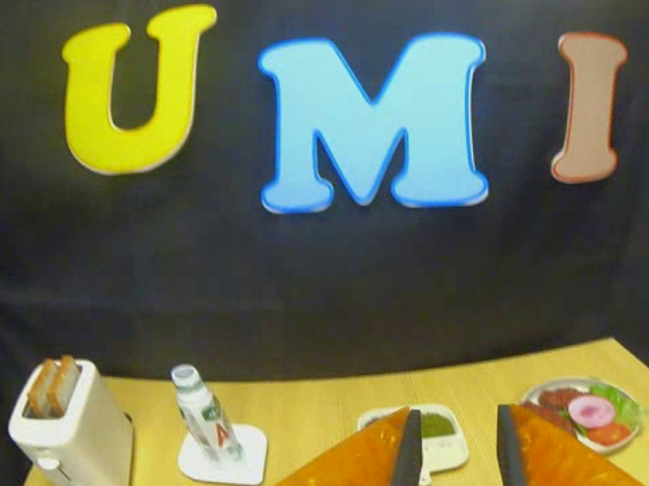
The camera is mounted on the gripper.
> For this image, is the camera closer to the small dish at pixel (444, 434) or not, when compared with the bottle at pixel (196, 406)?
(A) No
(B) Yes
(A) No
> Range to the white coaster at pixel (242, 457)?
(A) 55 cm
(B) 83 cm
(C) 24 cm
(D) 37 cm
(A) 55 cm
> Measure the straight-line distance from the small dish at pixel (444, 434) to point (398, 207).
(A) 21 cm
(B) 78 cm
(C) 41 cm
(C) 41 cm
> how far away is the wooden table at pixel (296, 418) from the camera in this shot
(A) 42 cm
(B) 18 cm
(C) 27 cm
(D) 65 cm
(D) 65 cm
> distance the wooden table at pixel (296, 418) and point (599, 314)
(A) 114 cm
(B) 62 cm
(B) 62 cm
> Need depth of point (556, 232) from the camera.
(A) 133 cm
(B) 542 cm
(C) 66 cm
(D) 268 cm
(C) 66 cm
